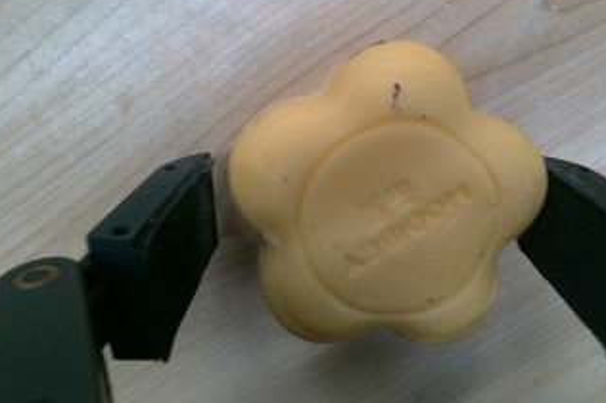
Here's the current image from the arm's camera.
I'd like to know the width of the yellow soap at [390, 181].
Probably around 5.2 cm.
